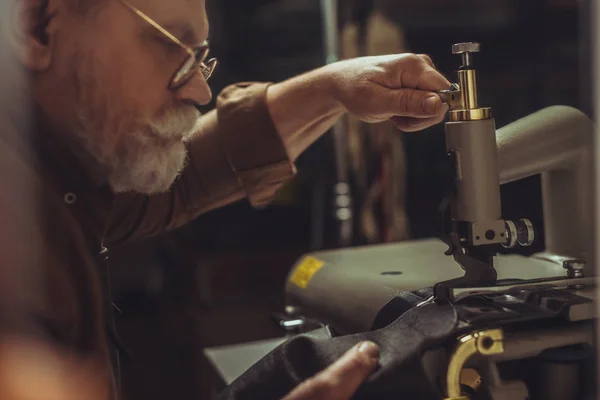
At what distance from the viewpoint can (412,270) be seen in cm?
92

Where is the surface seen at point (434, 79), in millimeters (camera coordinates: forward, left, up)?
(758, -149, 133)

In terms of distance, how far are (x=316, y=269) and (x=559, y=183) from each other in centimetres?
41

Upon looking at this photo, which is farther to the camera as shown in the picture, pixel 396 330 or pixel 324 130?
pixel 324 130

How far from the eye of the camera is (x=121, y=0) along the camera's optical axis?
67 centimetres

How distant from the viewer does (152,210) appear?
0.98m

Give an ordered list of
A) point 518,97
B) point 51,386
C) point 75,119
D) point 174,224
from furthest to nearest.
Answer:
1. point 174,224
2. point 518,97
3. point 75,119
4. point 51,386

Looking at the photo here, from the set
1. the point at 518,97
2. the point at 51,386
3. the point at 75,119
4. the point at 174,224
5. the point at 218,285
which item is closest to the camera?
the point at 51,386

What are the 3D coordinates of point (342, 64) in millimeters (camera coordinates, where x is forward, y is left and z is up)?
(931, -58, 184)

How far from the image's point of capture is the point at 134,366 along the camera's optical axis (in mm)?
982

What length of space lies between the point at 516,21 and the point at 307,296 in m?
0.50

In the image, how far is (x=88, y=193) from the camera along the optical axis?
729 mm

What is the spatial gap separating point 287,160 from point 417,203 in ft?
1.08

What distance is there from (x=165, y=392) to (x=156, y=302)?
0.93 feet

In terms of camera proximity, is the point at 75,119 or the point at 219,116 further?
the point at 219,116

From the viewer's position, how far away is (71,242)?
631 mm

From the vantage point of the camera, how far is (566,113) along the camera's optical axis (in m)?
0.76

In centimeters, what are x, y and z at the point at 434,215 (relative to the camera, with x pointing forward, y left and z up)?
(112, -22, -3)

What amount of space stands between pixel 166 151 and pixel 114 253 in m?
0.35

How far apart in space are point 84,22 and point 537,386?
0.56m

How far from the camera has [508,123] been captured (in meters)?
0.74

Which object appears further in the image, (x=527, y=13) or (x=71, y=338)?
(x=527, y=13)

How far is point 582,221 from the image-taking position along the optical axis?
2.54 ft
